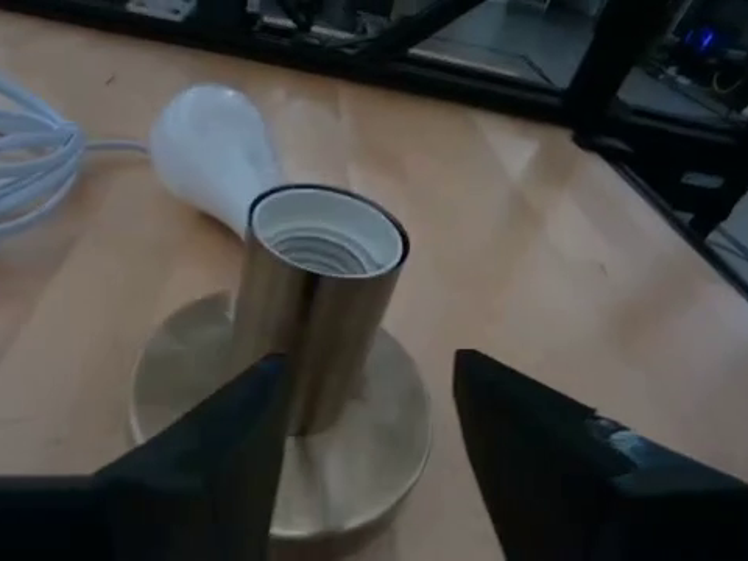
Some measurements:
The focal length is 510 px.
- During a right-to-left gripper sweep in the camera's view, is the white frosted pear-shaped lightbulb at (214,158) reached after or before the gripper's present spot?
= after
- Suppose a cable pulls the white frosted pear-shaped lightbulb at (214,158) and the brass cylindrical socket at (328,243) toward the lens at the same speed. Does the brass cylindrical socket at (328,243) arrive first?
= yes
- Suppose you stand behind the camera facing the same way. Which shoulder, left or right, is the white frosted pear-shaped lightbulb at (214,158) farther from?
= right
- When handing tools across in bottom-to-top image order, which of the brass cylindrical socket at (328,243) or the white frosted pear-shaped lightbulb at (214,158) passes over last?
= the white frosted pear-shaped lightbulb
